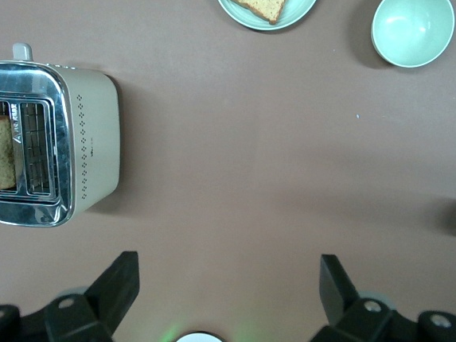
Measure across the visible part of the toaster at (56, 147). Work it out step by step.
Real size ≈ 24.6 cm
Opposite edges: (56, 64), (56, 225)
Apparent size = 225 - 64 = 161 px
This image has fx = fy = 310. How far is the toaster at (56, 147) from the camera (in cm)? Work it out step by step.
Depth = focal length × real size / apparent size = 310 × 24.6 / 161 = 47.4 cm
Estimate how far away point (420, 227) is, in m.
0.632
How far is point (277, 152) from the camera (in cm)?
61.6
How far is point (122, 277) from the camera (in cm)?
13.3
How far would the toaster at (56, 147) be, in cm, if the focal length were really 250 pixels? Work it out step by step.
Depth = focal length × real size / apparent size = 250 × 24.6 / 161 = 38.2 cm
